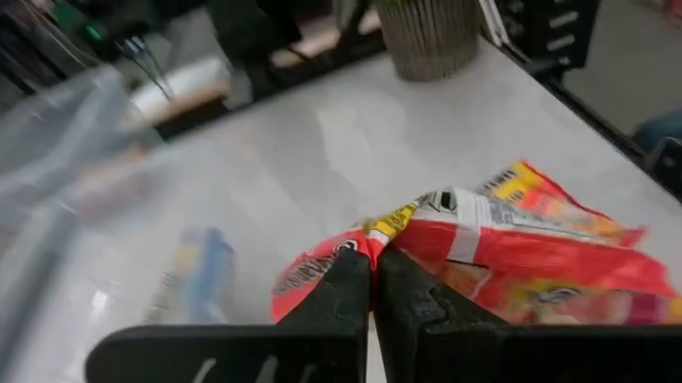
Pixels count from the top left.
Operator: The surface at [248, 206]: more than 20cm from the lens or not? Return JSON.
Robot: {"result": true}
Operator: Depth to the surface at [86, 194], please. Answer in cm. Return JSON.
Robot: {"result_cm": 44.6}
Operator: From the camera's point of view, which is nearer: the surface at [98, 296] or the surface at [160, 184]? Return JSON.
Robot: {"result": "surface at [98, 296]"}
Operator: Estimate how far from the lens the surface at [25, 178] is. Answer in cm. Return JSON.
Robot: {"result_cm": 38.6}
